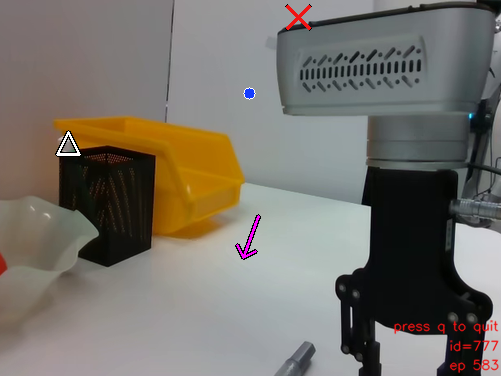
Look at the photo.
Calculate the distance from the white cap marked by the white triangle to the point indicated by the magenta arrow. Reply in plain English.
About 8.9 inches.
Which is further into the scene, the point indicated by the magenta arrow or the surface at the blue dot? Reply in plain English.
That's the surface at the blue dot.
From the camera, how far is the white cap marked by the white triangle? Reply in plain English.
It's 19.7 inches away.
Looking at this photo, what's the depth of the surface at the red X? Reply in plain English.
It's about 34.6 inches away.
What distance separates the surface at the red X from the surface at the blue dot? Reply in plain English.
I'd say 6.2 inches.
